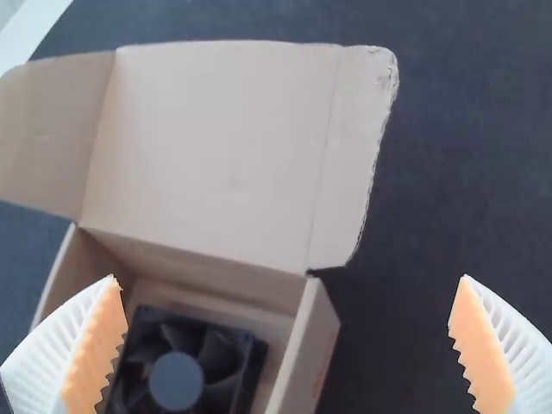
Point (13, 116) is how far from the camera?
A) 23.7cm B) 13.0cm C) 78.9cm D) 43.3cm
A) 23.7cm
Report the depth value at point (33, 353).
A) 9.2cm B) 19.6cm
A) 9.2cm
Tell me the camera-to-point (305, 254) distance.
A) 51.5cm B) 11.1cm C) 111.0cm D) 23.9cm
D) 23.9cm
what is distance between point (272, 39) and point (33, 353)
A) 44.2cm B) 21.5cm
A) 44.2cm
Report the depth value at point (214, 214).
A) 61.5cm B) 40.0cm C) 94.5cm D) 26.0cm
D) 26.0cm
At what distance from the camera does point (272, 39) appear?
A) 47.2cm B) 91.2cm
A) 47.2cm
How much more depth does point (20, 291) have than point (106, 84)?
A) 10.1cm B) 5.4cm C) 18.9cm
A) 10.1cm
